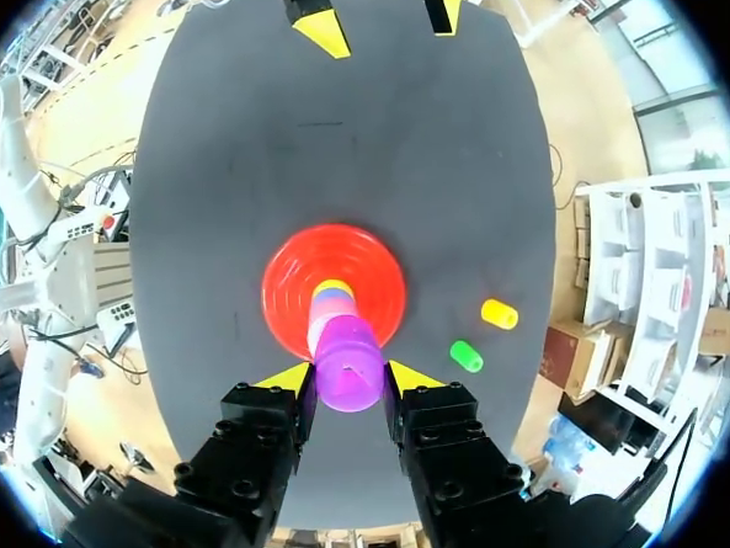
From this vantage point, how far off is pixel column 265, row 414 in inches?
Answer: 2.9 in.
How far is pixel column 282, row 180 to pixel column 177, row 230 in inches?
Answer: 6.4 in.
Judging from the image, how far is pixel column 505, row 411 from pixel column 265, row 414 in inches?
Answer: 18.0 in.
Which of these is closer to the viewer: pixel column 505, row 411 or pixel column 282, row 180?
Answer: Pixel column 282, row 180.
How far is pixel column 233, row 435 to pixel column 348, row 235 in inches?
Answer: 9.5 in.
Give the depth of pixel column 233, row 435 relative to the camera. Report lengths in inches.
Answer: 2.6 in.
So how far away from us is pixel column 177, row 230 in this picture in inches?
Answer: 11.1 in.
